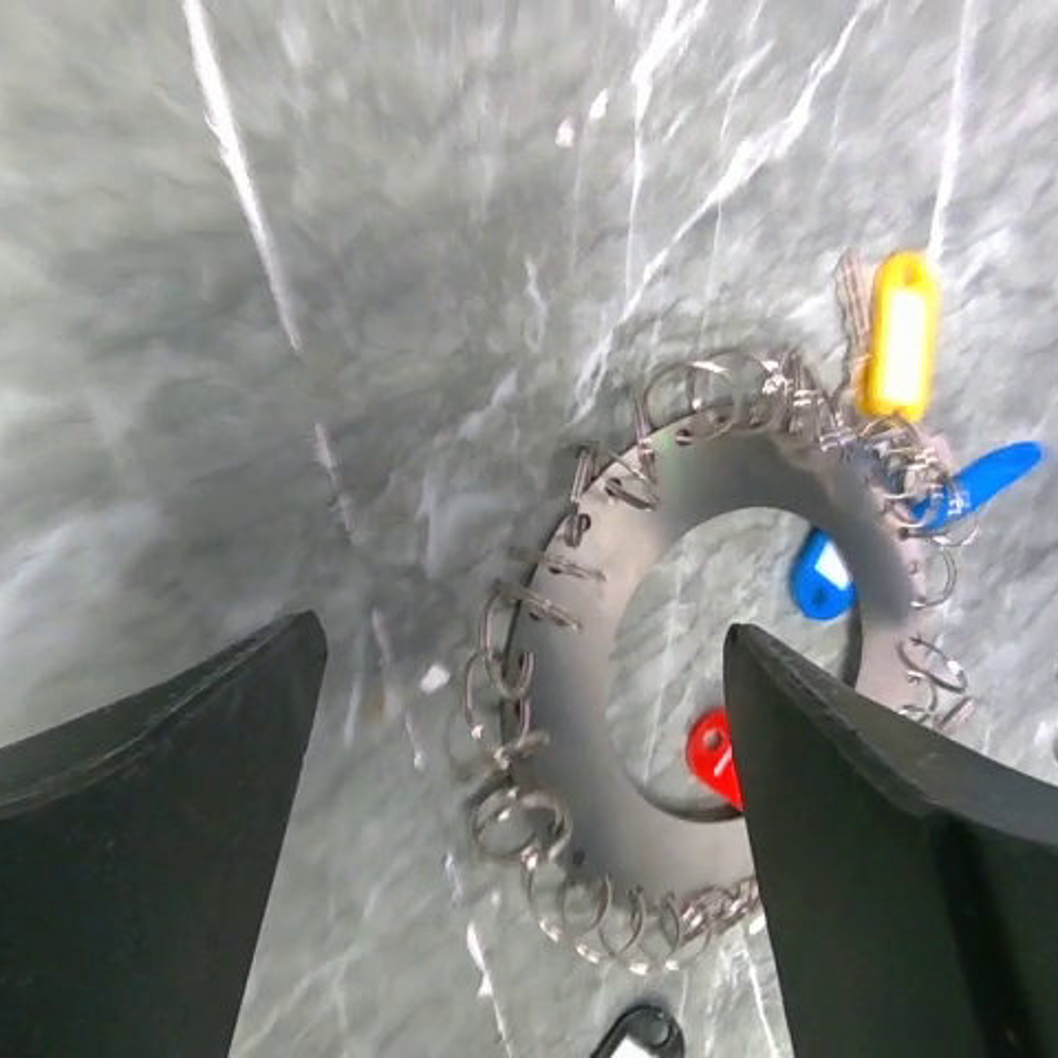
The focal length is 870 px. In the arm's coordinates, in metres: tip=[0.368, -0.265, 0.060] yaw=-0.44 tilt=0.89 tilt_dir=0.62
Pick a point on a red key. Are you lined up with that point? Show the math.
Red key: pixel (710, 739)
Where the gripper would land if lowered straight down: (421, 591)
Offset right in the image ≈ 0.085 m
Offset up in the image ≈ -0.049 m
Image right, in the arm's axes = (cos(yaw), sin(yaw)) = (cos(-0.44), sin(-0.44)) = (0.905, -0.426)
Image up, in the arm's axes = (-sin(yaw), cos(yaw)) = (0.426, 0.905)
Move = offset right * image right + offset up * image up = 0.085 * (0.905, -0.426) + (-0.049) * (0.426, 0.905) = (0.056, -0.081) m
Target = tip + move = (0.368, -0.265) + (0.056, -0.081) = (0.424, -0.346) m
Distance to move = sqrt(0.056^2 + (-0.081)^2) = 0.098 m
Lined up (within 0.02 m)? 0.098 >= 0.02, so no
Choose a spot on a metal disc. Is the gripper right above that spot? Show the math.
Metal disc: pixel (655, 849)
Where the gripper would land if lowered straight down: (421, 591)
Offset right in the image ≈ 0.068 m
Offset up in the image ≈ -0.079 m
Image right, in the arm's axes = (cos(yaw), sin(yaw)) = (cos(-0.44), sin(-0.44)) = (0.905, -0.426)
Image up, in the arm's axes = (-sin(yaw), cos(yaw)) = (0.426, 0.905)
Move = offset right * image right + offset up * image up = 0.068 * (0.905, -0.426) + (-0.079) * (0.426, 0.905) = (0.028, -0.100) m
Target = tip + move = (0.368, -0.265) + (0.028, -0.100) = (0.396, -0.365) m
Distance to move = sqrt(0.028^2 + (-0.100)^2) = 0.104 m
Lined up (within 0.02 m)? 0.104 >= 0.02, so no
